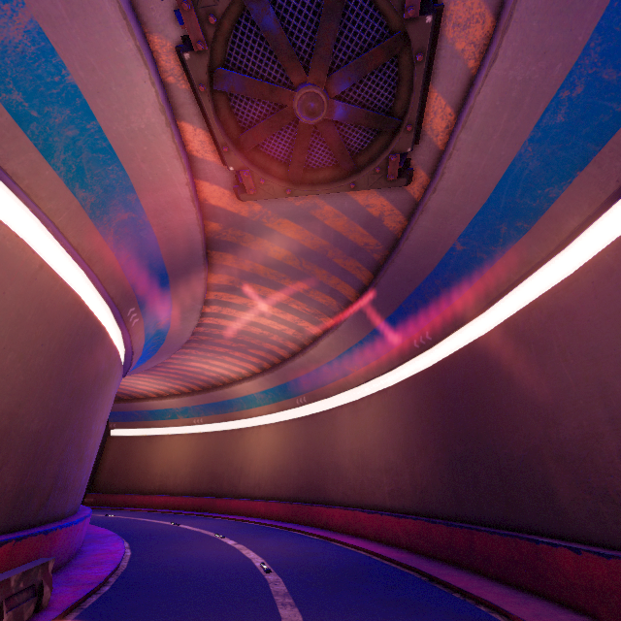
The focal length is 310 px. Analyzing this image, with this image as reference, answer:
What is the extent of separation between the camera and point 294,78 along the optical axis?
25.1ft

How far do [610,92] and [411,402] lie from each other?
13.4 metres

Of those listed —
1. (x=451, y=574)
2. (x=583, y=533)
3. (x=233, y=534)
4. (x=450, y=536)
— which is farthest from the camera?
(x=233, y=534)

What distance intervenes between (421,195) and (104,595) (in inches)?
595

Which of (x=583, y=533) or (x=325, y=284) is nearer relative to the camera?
(x=583, y=533)

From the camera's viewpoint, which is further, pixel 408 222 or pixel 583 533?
pixel 408 222

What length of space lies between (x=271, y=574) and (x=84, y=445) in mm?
8351

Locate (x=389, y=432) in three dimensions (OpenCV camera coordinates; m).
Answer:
(4.45, 6.85, 17.47)

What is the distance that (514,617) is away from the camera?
22.6ft

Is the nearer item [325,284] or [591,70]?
[591,70]

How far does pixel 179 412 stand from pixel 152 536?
69.6 feet

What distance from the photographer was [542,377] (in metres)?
9.21

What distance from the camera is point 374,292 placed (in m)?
15.4

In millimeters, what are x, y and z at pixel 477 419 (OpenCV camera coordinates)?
(6334, 4131, 11750)

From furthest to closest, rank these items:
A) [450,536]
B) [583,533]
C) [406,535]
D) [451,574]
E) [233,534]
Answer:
[233,534] → [406,535] → [450,536] → [451,574] → [583,533]

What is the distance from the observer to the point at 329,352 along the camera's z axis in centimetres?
2161

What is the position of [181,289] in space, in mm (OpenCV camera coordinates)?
(-6114, -992, 14766)

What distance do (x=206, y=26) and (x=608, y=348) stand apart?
1161 centimetres

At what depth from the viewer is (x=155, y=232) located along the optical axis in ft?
36.6

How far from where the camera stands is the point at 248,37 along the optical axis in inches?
282

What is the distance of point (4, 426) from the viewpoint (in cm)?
746

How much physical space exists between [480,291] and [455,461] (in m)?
6.96

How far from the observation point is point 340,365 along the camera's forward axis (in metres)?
22.0
